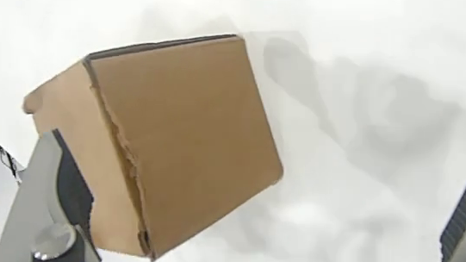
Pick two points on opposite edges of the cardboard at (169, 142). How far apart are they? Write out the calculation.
Physical size ≈ 8.4 cm
Opposite edges: (120, 48), (211, 223)
Apparent size = √((211 − 120)² + (223 − 48)²) = 197 px
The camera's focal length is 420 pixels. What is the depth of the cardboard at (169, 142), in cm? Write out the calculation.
Depth = focal length × physical size / apparent size = 420 × 8.4 / 197 = 17.9 cm
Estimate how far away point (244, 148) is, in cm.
19.7
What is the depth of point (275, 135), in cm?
21.0
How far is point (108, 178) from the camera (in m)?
0.164
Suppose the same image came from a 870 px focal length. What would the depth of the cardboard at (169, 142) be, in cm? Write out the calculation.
Depth = focal length × physical size / apparent size = 870 × 8.4 / 197 = 37.1 cm
